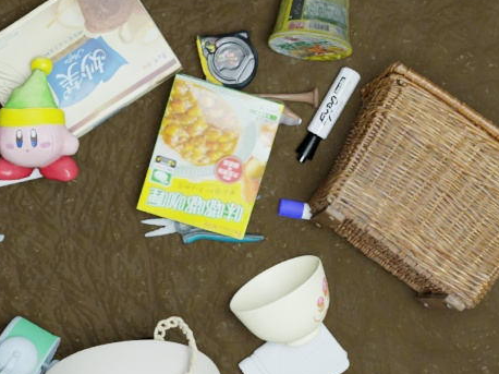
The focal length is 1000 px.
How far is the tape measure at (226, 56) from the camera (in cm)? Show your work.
Opposite edges: (199, 58), (257, 58)
Actual span ≈ 7.1 cm
Apparent span = 257 − 199 = 58 px
Depth = focal length × actual span ÷ apparent span = 1000 × 7.1 ÷ 58 = 122.4 cm
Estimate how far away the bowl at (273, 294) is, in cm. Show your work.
Opposite edges: (229, 301), (330, 301)
Actual span ≈ 11.7 cm
Apparent span = 330 − 229 = 101 px
Depth = focal length × actual span ÷ apparent span = 1000 × 11.7 ÷ 101 = 115.8 cm
